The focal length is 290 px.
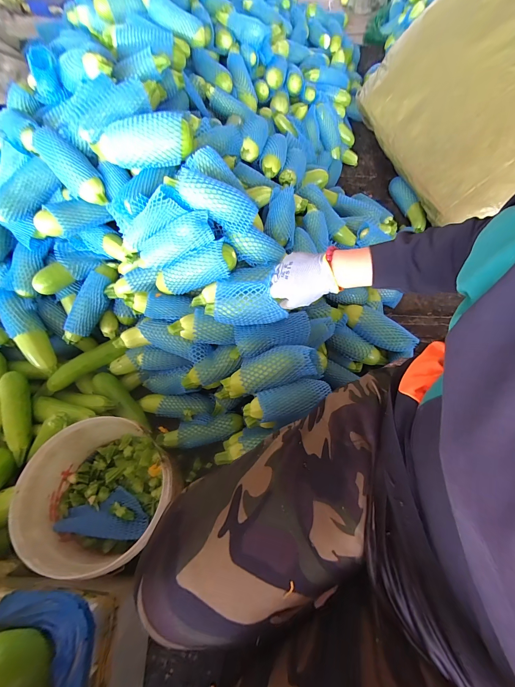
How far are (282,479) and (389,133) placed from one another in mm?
1361

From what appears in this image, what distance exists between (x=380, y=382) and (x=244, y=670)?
368 millimetres

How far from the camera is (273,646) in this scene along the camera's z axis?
32.7cm

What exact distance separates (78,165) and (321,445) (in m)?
0.795

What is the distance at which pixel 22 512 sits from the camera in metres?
0.524

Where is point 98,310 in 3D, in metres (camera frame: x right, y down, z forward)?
(-0.408, -0.084, 0.782)

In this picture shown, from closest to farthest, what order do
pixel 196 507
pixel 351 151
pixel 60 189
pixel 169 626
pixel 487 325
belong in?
pixel 487 325 → pixel 169 626 → pixel 196 507 → pixel 60 189 → pixel 351 151

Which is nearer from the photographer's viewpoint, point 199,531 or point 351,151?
point 199,531

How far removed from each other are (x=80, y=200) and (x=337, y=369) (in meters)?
0.761

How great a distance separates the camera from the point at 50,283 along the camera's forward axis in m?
0.760

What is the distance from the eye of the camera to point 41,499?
580 mm

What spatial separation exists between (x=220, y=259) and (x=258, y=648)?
61.6cm

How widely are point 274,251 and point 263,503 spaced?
1.735ft

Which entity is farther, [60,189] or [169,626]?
[60,189]

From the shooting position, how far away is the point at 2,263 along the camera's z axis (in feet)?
2.646

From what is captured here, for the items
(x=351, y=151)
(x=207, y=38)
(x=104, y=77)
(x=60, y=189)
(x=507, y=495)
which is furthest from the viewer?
(x=351, y=151)

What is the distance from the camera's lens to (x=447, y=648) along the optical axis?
256mm

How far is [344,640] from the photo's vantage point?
0.341 m

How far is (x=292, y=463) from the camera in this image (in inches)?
13.81

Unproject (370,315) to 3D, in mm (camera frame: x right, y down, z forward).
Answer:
(308, -74, 782)

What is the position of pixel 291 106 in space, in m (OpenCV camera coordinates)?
(0.148, -0.996, 1.258)

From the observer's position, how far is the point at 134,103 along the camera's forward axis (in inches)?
26.45

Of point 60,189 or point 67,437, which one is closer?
point 67,437
